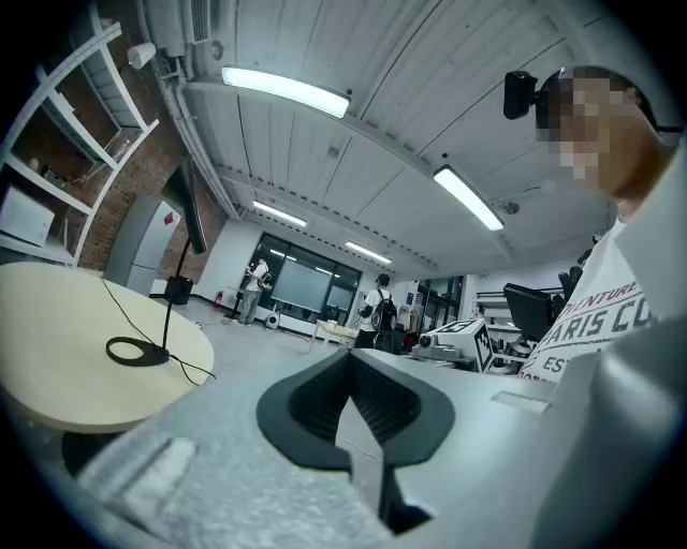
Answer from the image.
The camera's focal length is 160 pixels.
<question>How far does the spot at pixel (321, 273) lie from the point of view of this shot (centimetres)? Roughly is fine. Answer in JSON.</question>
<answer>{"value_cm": 512}</answer>
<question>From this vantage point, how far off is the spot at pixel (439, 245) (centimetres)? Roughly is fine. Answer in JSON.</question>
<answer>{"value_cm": 298}</answer>
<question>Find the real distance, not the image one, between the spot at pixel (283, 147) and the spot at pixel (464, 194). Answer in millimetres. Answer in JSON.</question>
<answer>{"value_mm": 2363}</answer>
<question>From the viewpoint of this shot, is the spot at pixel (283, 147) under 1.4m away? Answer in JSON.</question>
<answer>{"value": false}</answer>
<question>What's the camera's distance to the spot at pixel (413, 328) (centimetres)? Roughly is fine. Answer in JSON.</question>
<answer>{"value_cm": 527}</answer>
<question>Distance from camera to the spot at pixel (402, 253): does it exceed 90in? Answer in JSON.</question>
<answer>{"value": true}</answer>
